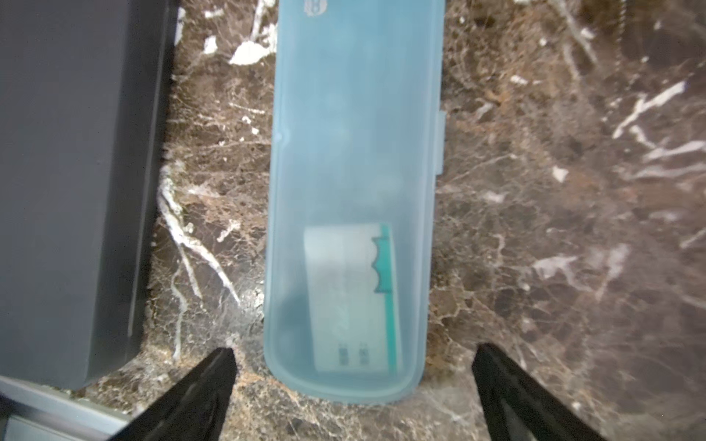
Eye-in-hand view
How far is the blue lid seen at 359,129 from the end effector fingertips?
89 mm.
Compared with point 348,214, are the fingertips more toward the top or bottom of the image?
Bottom.
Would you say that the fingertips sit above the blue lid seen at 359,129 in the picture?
No.
